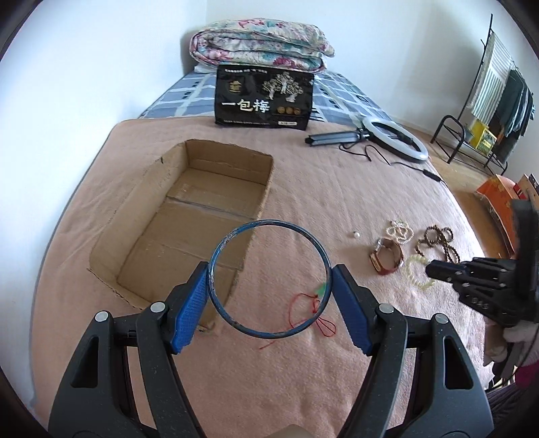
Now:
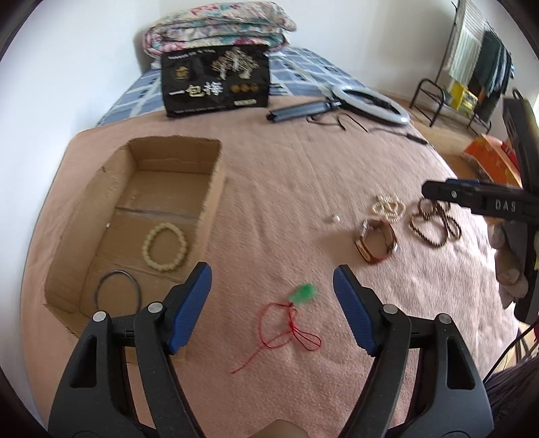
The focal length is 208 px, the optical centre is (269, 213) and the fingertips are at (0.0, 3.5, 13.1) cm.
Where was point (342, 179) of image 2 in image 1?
[363, 203]
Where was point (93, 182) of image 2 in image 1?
[151, 169]
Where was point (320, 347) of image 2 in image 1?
[334, 334]
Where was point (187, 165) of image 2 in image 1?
[237, 172]
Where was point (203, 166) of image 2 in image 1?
[253, 175]
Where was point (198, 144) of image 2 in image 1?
[252, 155]
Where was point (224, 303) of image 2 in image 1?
[262, 289]
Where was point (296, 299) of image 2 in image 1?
[320, 293]
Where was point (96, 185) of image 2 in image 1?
[153, 172]
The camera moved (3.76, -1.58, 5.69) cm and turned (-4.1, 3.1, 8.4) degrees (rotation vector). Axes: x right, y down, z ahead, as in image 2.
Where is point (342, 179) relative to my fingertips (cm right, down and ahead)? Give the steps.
In image 1: (363, 203)
Lens distortion: small
With the camera's turn undone = (363, 203) rotated by (4.1, -3.1, -8.4) degrees = (347, 176)
Disparity in x = 347 - 342 = 5 px, too small to triangulate
Estimated depth ≈ 32.4 cm
Right of the camera ≈ 11.8 cm
Down from the camera ≈ -5.5 cm
Offset = (right, down, depth) - fingertips = (11.8, -5.5, 32.4) - (0.0, 3.5, 13.1) = (11.8, -9.0, 19.3) cm
Between the fingers? no
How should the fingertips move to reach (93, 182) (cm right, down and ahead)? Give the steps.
In image 1: (151, 169)
Lens distortion: too large to triangulate
Estimated depth ≈ 20.9 cm
Right of the camera ≈ -24.5 cm
Down from the camera ≈ -4.3 cm
Offset = (right, down, depth) - fingertips = (-24.5, -4.3, 20.9) - (0.0, 3.5, 13.1) = (-24.5, -7.8, 7.8) cm
Between the fingers? no
